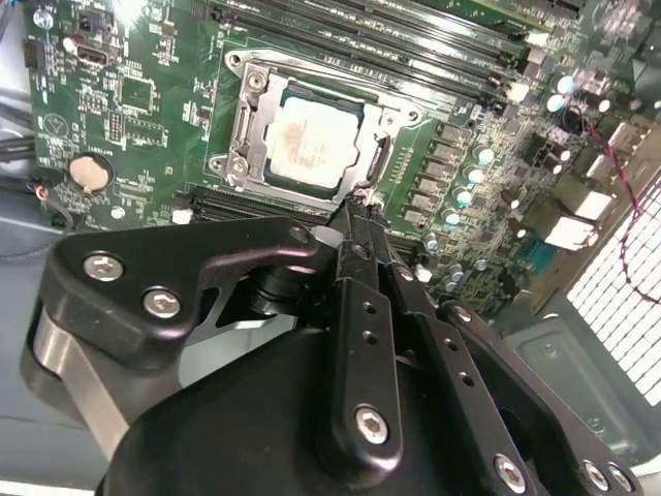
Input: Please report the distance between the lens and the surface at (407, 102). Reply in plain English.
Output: The estimated depth of the surface at (407, 102) from the camera is 21 centimeters.
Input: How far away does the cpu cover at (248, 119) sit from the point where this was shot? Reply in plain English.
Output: The camera sees the cpu cover at (248, 119) at a depth of 21 centimeters.
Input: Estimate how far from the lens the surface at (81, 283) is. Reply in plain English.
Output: Seen from the camera, the surface at (81, 283) lies at a depth of 7 centimeters.
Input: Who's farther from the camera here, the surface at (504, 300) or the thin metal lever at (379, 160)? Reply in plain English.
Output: Of the surface at (504, 300) and the thin metal lever at (379, 160), the one sitting further away is the surface at (504, 300).
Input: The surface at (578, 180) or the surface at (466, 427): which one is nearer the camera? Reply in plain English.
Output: Of the surface at (578, 180) and the surface at (466, 427), the lower depth value goes to the surface at (466, 427).
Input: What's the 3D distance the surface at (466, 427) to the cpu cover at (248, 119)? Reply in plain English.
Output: The distance from the surface at (466, 427) to the cpu cover at (248, 119) is 18 centimeters.
